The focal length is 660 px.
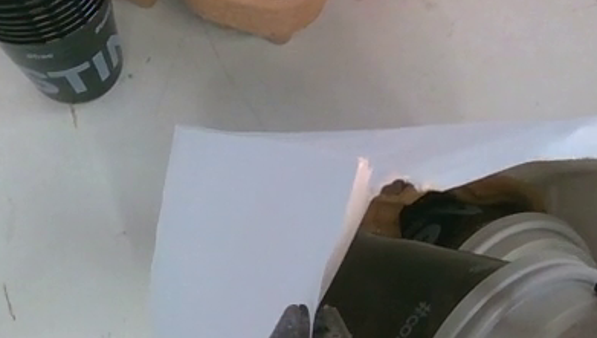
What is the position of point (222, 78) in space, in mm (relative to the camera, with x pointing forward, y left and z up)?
(496, 56, 65)

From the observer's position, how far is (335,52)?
0.508 meters

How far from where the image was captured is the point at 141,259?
0.434 m

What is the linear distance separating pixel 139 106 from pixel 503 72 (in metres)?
0.271

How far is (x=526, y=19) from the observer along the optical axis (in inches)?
20.59

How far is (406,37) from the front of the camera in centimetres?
51.4

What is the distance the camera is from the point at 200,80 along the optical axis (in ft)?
1.625

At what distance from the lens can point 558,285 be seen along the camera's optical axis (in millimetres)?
154

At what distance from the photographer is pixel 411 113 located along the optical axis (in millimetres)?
485

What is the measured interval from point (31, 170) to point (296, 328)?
386mm

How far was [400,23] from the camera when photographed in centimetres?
52.0

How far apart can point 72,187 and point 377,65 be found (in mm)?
238

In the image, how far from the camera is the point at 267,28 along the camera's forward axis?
18.25 inches

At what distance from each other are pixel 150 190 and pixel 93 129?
64 millimetres

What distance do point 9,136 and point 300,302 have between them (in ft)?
1.281

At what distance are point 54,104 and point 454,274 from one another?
1.292 feet

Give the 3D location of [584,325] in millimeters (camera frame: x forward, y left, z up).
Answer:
(152, -69, -37)

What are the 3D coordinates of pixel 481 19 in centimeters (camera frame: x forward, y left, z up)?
(52.3, -14.3, 11.5)
